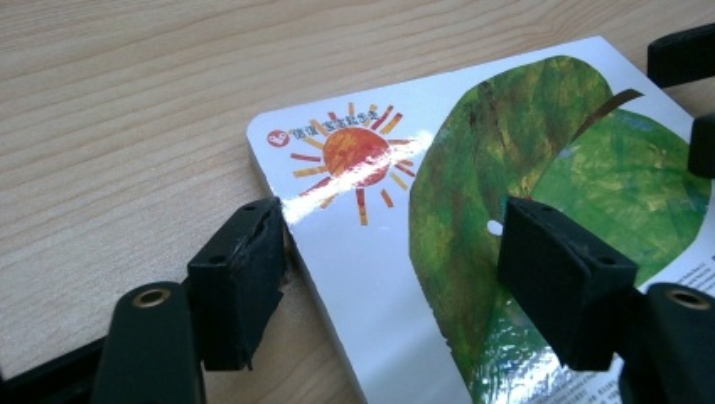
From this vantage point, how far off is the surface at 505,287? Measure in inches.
3.6 inches
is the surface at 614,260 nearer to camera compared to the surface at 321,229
yes
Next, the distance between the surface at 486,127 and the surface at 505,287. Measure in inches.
2.4 inches
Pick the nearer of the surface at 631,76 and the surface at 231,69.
the surface at 231,69
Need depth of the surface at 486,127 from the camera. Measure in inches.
5.1 inches
